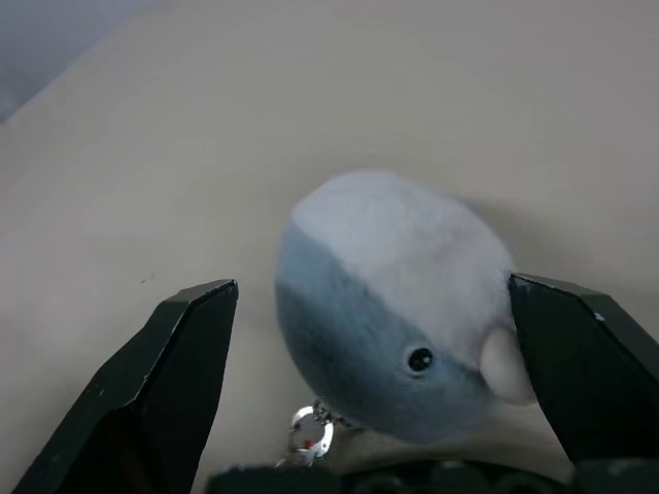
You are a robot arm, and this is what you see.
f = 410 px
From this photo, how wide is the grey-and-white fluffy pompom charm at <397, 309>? 5.8 centimetres.
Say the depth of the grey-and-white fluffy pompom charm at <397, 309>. 8.8 centimetres.
